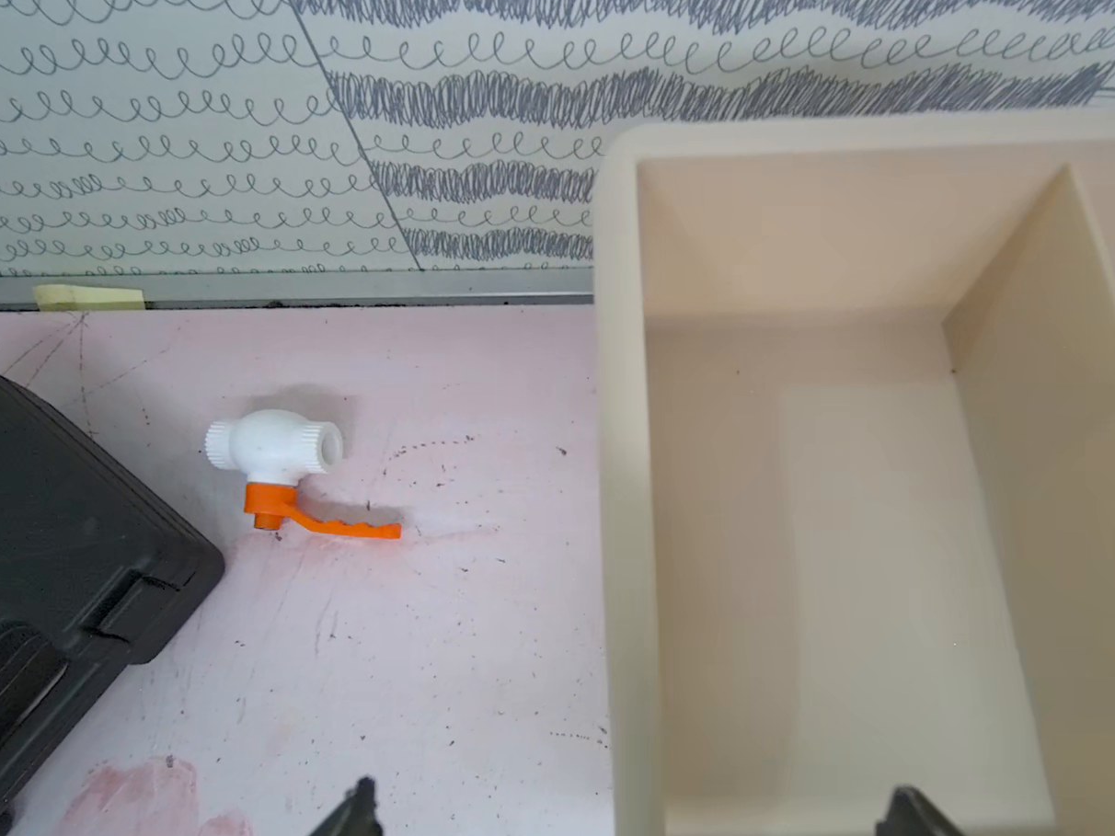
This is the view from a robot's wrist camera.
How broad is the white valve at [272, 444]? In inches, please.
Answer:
1.6 in
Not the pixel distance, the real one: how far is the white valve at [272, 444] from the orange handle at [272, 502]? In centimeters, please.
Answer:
3.2 cm
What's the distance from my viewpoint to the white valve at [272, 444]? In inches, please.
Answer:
14.3 in
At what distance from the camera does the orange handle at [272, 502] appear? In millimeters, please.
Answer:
368 mm
